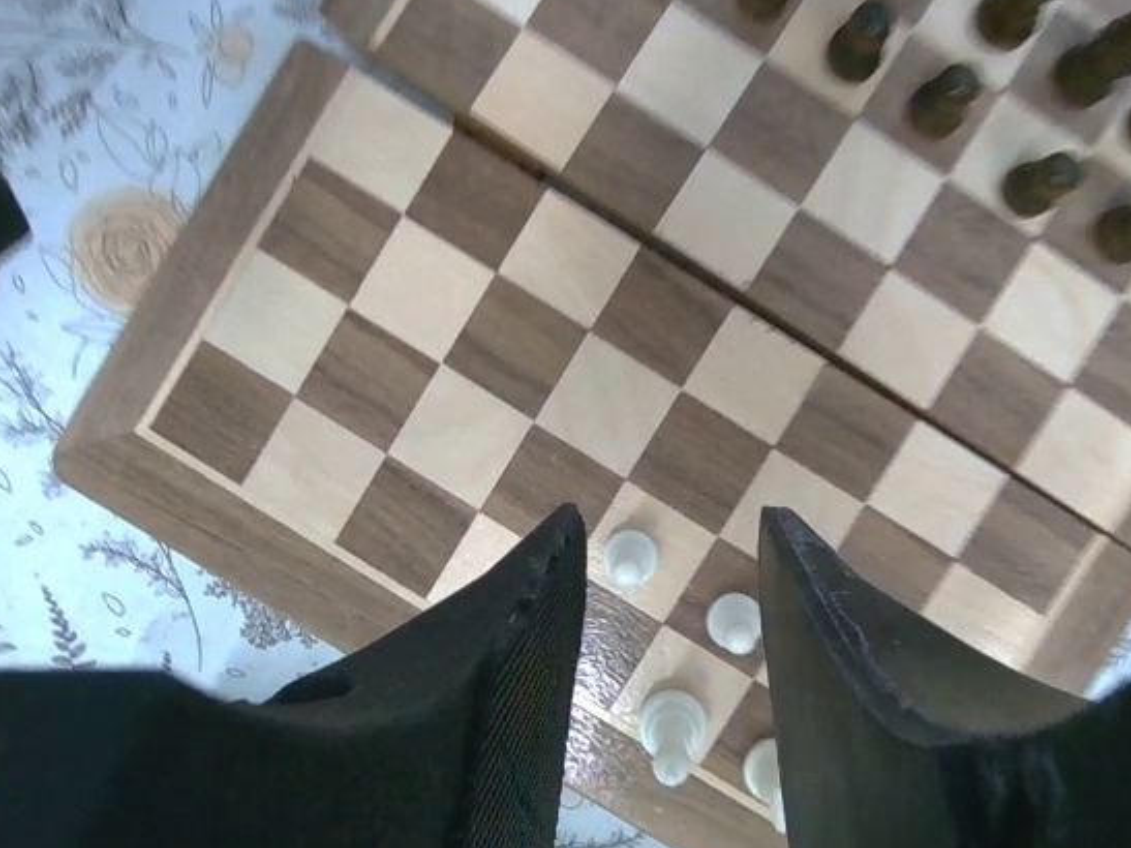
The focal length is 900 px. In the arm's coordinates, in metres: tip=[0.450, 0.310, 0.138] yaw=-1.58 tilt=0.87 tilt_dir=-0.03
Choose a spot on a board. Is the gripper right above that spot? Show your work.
Board: at (478, 346)
Spot straight below the gripper: (671, 481)
Offset right in the picture ~ -0.054 m
Offset up in the picture ~ 0.040 m
Picture right, in the arm's axes = (cos(yaw), sin(yaw)) = (cos(-1.58), sin(-1.58)) = (-0.009, -1.000)
Picture up, in the arm's axes = (-sin(yaw), cos(yaw)) = (1.000, -0.009)
Move = offset right * picture right + offset up * picture up = -0.054 * (-0.009, -1.000) + 0.040 * (1.000, -0.009) = (0.040, 0.054) m
New position = tip + move = (0.450, 0.310) + (0.040, 0.054) = (0.490, 0.364) m
Length of the move = sqrt(0.040**2 + 0.054**2) = 0.067 m
Lined up (within 0.02 m)? 0.067 >= 0.02, so no
